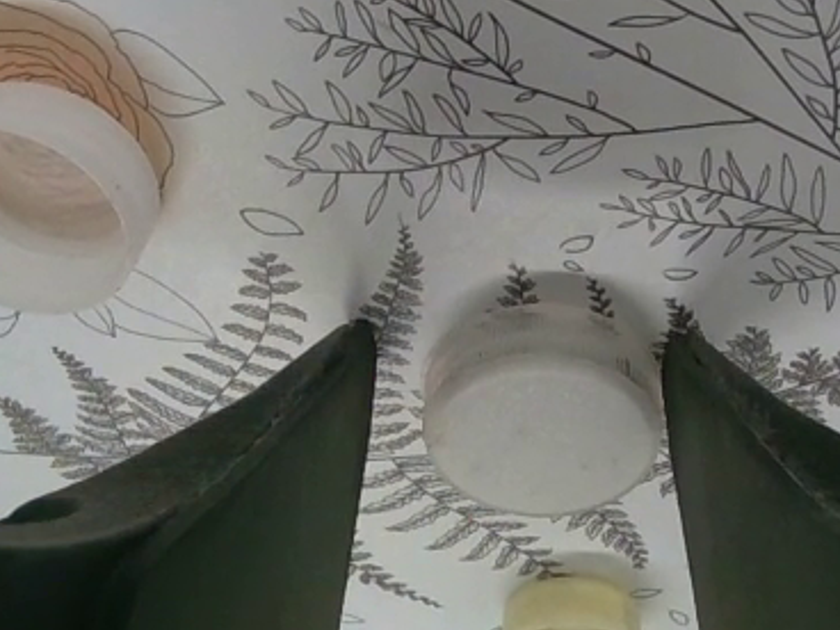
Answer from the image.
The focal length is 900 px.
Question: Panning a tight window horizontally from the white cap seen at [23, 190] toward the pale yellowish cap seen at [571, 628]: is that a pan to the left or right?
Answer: Right.

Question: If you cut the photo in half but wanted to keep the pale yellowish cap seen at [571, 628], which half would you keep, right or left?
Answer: Right.

